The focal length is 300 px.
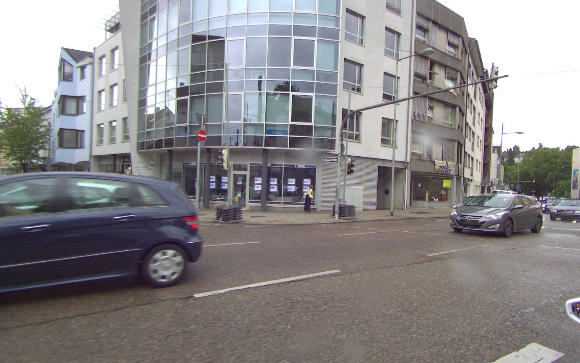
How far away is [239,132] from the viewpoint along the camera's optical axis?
16.9 meters

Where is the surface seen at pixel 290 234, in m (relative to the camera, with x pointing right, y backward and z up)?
(-0.06, -8.94, -1.47)

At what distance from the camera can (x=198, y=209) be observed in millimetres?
4531

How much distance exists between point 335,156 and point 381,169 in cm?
1018

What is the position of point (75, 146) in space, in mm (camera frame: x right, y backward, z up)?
(-22373, -30726, 3642)

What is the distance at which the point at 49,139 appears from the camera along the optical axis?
126 feet

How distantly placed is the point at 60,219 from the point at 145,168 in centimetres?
2068

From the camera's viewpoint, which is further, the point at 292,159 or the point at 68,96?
the point at 68,96

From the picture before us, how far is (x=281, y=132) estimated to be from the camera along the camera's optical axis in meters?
16.9

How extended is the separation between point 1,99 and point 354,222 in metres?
39.8

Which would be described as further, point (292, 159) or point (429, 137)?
point (429, 137)

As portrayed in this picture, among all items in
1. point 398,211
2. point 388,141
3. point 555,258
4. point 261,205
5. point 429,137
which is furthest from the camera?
point 429,137

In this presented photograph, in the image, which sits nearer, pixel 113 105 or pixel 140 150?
pixel 140 150

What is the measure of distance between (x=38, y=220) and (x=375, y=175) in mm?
19261

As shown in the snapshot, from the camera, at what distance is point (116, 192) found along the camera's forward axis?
13.7ft

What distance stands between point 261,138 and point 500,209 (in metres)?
11.4

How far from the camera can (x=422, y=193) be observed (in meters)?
29.5

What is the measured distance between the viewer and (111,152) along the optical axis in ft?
83.8

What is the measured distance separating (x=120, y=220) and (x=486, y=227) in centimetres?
1110

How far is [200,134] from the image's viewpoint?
15127 mm

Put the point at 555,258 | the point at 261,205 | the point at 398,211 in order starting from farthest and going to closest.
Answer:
the point at 398,211 → the point at 261,205 → the point at 555,258

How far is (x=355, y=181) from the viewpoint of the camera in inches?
773

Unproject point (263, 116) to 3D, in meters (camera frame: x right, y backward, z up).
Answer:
(-1.61, -16.87, 3.68)
